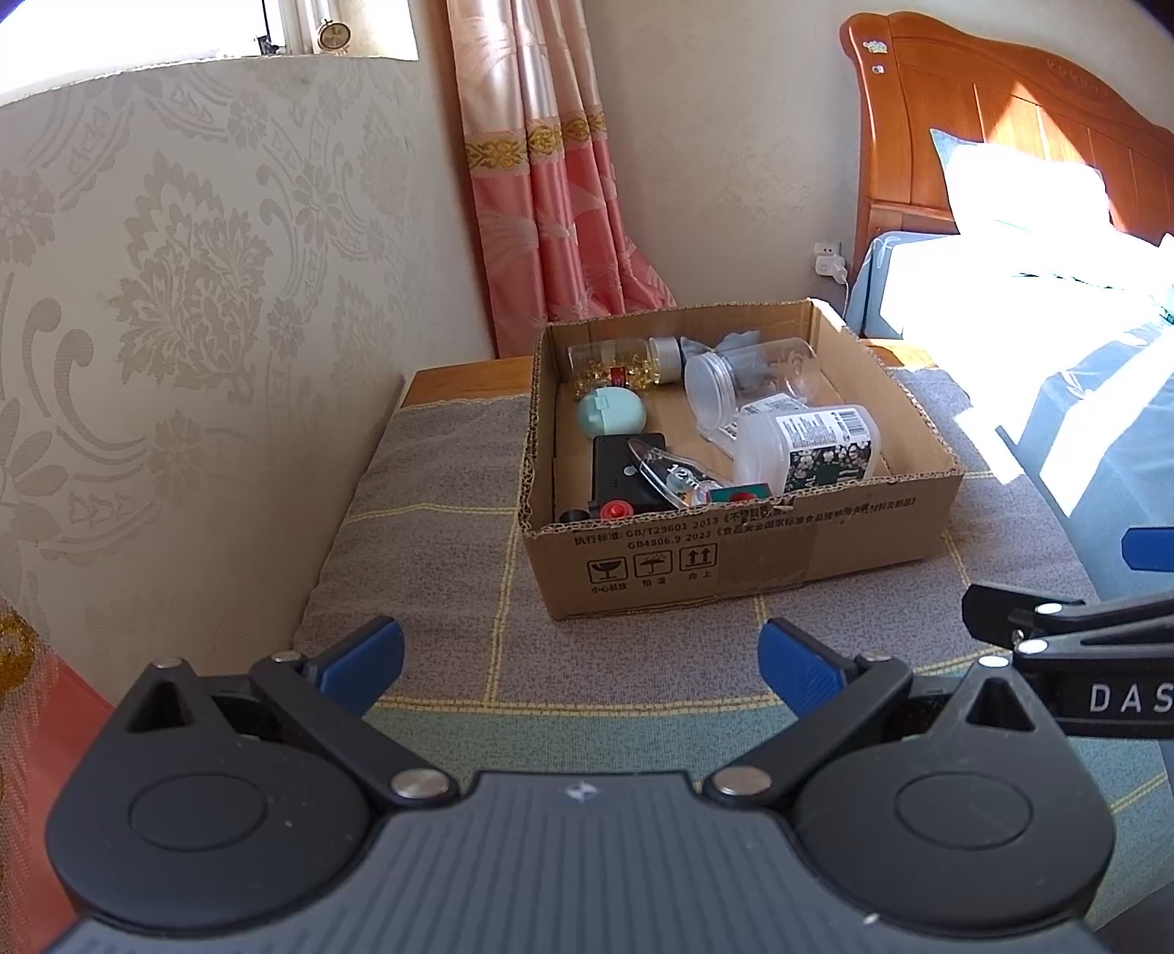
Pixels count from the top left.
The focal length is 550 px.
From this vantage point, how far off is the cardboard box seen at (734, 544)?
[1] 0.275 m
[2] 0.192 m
1
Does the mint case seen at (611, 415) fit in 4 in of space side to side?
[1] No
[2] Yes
2
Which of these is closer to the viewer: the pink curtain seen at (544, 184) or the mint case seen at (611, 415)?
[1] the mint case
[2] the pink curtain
1
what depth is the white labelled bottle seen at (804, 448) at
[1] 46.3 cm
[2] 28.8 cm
2
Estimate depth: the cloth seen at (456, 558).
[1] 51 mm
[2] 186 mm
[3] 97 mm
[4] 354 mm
4
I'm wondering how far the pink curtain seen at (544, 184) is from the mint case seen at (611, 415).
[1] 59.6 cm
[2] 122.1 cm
1
